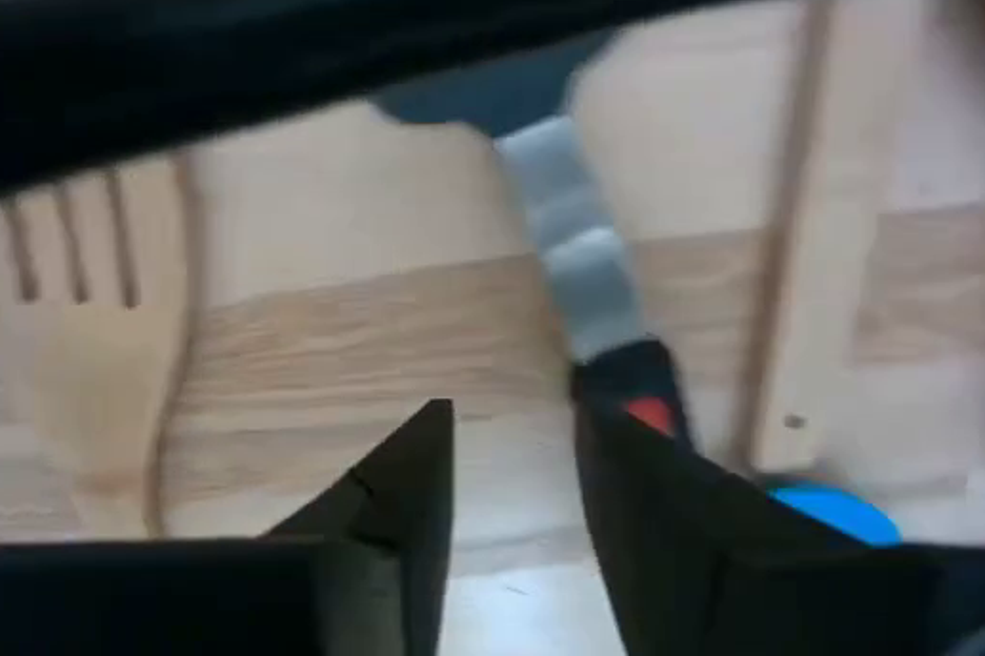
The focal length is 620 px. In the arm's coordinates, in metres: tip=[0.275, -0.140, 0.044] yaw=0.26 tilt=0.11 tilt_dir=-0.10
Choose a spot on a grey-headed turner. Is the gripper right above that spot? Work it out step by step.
Grey-headed turner: at (561, 237)
Spot straight below the gripper: (482, 309)
Error right in the image ≈ 0.015 m
Error up in the image ≈ 0.024 m
Image right, in the arm's axes = (cos(yaw), sin(yaw)) = (cos(0.26), sin(0.26)) = (0.966, 0.257)
Image up, in the arm's axes = (-sin(yaw), cos(yaw)) = (-0.257, 0.966)
Move = error right · image right + error up · image up = 0.015 · (0.966, 0.257) + 0.024 · (-0.257, 0.966) = (0.008, 0.027) m
New position = tip + move = (0.275, -0.140) + (0.008, 0.027) = (0.283, -0.113) m
Length of the move = √(0.008² + 0.027²) = 0.028 m
Lined up (within 0.02 m)? 0.028 ≥ 0.02, so no
